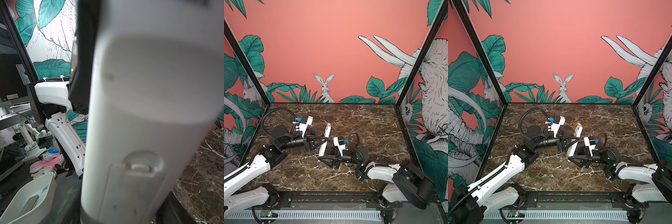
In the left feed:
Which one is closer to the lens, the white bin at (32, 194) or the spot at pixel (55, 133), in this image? The spot at pixel (55, 133)
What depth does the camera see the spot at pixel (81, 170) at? Around 35.8 cm
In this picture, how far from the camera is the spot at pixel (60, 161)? Around 77.6 cm
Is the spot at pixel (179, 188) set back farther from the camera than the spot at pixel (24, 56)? No
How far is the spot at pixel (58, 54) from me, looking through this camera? Around 64.9 cm
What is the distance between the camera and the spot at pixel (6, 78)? Around 69.6 cm
